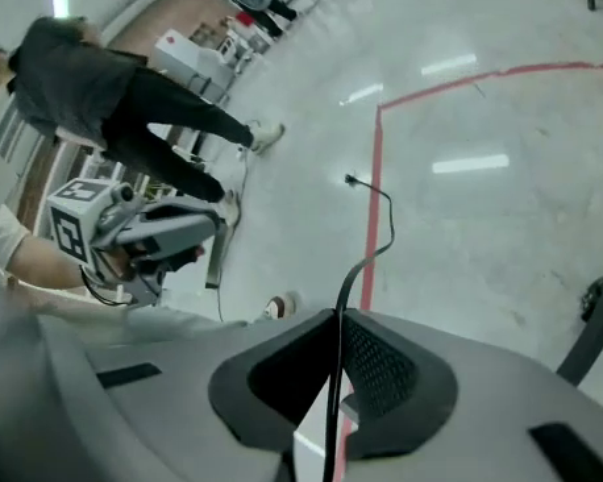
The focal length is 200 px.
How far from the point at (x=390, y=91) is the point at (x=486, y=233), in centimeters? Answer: 57.8 centimeters
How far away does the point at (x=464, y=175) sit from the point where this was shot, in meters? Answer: 0.350 meters
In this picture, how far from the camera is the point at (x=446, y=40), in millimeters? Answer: 372 millimeters
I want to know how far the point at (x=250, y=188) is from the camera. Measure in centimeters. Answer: 111.3 centimeters
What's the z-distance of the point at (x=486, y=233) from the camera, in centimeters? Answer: 30.8 centimeters
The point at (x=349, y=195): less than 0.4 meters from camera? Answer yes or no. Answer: no
